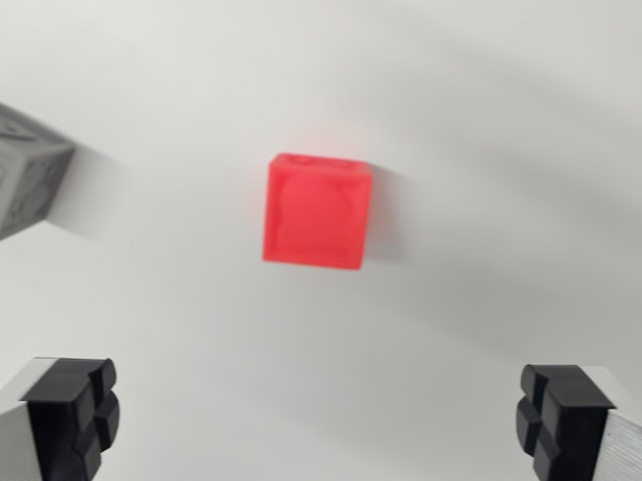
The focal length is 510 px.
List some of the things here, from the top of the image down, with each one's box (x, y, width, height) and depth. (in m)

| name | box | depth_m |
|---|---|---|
| gray cube | [0, 104, 75, 135] | 0.268 |
| red cube | [264, 153, 108, 117] | 0.267 |

